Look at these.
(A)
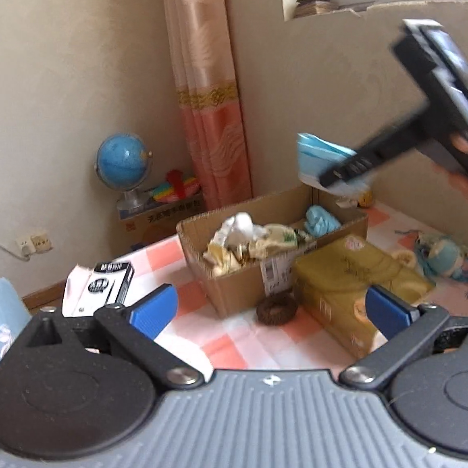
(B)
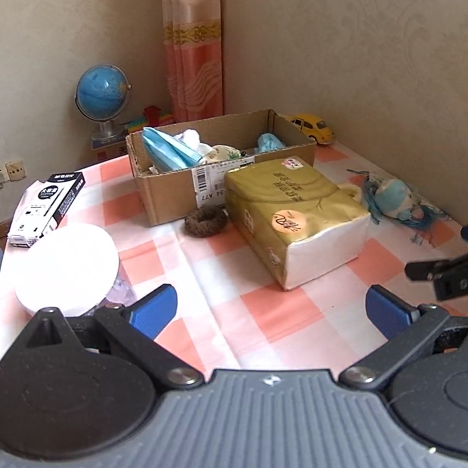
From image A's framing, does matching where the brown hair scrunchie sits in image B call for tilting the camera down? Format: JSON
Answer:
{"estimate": "yes"}
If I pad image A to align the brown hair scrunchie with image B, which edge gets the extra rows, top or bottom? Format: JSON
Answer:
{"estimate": "bottom"}
